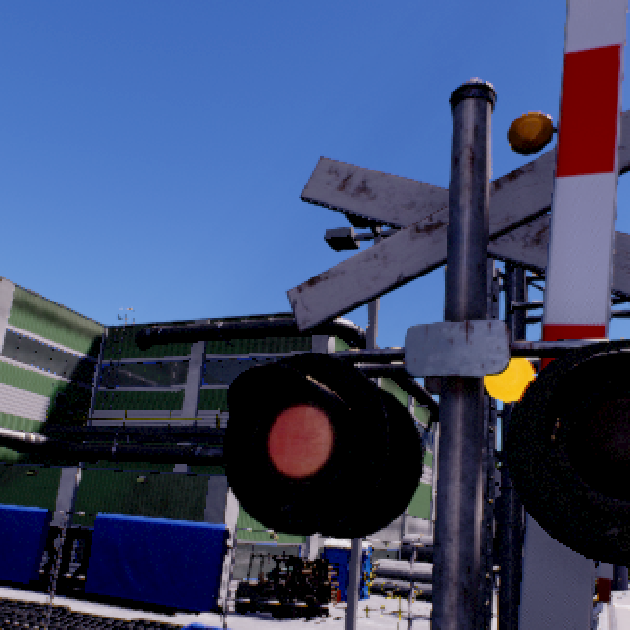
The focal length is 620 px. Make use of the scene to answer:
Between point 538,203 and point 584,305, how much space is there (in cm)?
60

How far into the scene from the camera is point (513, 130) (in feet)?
9.43

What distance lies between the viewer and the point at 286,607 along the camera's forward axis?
2150cm

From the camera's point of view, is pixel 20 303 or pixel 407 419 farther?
pixel 20 303

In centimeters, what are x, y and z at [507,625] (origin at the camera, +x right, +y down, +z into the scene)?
(347, 559, 1046)

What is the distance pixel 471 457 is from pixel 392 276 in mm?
1001

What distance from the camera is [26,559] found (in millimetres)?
15993

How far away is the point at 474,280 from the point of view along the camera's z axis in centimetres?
264

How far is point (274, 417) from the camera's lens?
2596 mm

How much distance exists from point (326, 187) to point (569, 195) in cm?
127

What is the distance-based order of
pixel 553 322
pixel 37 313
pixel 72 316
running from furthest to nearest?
pixel 72 316, pixel 37 313, pixel 553 322

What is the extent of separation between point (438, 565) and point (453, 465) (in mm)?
391

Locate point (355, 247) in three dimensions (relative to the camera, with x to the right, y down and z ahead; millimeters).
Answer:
(970, -1514, 14855)

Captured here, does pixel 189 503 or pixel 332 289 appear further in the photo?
pixel 189 503

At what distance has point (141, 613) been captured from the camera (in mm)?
20142

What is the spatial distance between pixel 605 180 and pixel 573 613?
1712mm

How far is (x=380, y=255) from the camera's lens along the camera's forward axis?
10.1 ft

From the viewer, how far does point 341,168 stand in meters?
3.41

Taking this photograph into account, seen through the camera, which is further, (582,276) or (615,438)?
(582,276)

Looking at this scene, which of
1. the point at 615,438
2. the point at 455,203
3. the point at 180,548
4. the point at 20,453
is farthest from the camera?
the point at 20,453

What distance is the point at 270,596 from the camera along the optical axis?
22.3m

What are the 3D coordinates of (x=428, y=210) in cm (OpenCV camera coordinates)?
(56, -49, 310)

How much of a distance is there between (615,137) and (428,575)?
35601mm
